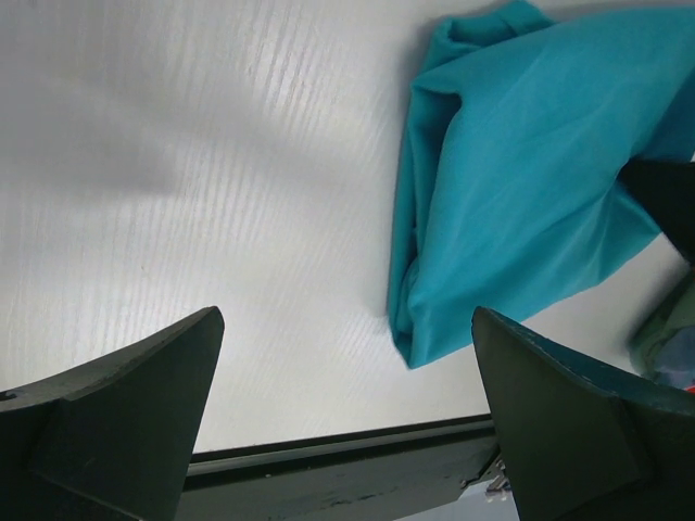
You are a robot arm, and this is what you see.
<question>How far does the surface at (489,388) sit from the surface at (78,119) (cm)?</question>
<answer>Roughly 16.4 centimetres.</answer>
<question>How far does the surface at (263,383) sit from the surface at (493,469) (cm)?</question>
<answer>Roughly 40.7 centimetres.</answer>
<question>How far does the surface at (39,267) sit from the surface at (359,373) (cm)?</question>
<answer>Roughly 20.3 centimetres.</answer>
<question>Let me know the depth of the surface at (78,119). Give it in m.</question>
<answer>Looks like 0.147 metres.</answer>
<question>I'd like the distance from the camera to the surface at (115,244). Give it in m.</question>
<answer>0.176 metres, roughly.</answer>
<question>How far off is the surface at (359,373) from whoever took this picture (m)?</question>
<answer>The depth is 0.304 metres.</answer>
